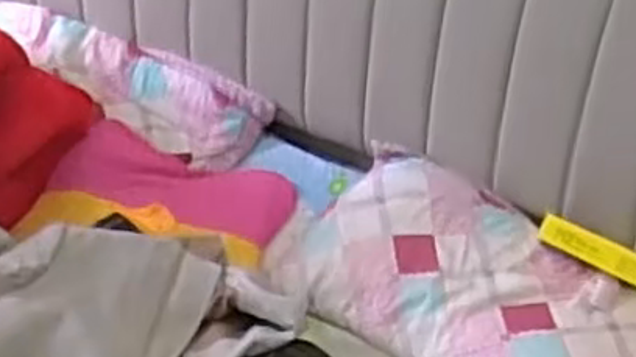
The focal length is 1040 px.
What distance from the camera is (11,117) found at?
1.597 metres

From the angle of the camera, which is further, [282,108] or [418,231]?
[282,108]

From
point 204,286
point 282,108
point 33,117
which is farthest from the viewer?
point 282,108

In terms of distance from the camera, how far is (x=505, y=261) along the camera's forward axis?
5.029ft

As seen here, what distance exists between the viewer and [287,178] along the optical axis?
70.83 inches

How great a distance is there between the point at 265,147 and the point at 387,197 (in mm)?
313

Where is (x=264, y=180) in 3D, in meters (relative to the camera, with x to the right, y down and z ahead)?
(-0.090, 0.004, 1.779)

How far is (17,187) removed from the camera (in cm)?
167.5

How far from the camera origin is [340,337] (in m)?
1.509

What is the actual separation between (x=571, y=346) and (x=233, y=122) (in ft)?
2.501

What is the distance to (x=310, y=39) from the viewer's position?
176.1 cm

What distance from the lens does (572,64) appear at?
4.990 ft

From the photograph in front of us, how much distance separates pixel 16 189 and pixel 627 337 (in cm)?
95.7

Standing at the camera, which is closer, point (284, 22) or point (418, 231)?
point (418, 231)

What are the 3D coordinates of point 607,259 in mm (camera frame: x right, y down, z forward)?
(422, 118, 1497)

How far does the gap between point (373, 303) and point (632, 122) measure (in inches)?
18.28

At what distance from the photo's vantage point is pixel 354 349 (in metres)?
1.484

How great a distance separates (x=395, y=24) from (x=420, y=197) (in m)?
0.282

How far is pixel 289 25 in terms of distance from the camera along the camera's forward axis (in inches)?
70.01

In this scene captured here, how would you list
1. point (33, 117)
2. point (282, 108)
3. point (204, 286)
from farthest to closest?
point (282, 108) > point (33, 117) > point (204, 286)

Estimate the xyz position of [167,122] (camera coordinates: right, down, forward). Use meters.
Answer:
(-0.261, -0.096, 1.856)

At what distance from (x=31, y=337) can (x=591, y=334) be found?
28.61 inches
